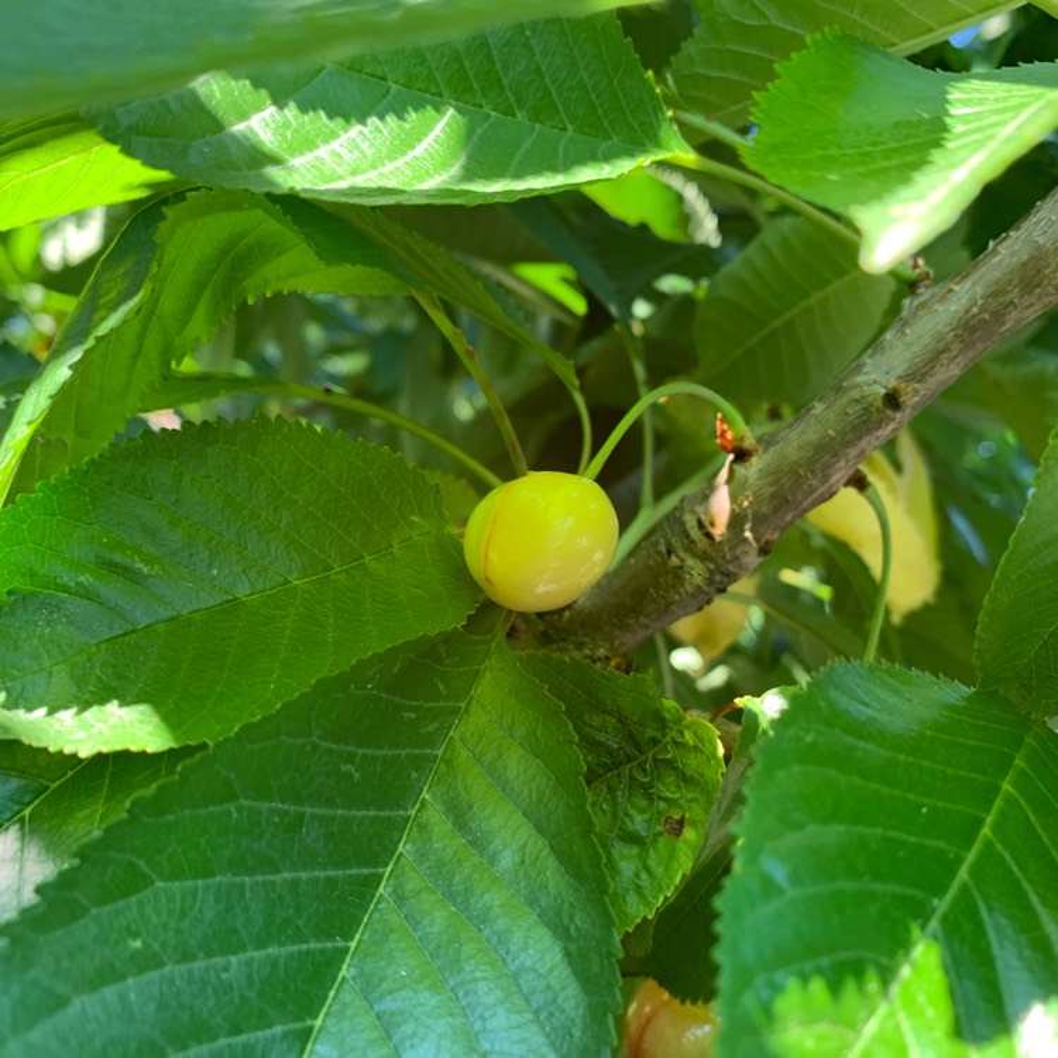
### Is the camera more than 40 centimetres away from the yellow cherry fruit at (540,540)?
Nope

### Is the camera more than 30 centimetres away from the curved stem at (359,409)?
Nope

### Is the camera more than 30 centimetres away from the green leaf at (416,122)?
Nope

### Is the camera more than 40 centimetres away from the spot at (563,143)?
Nope

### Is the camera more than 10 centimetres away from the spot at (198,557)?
Yep

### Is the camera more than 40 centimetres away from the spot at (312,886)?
Nope

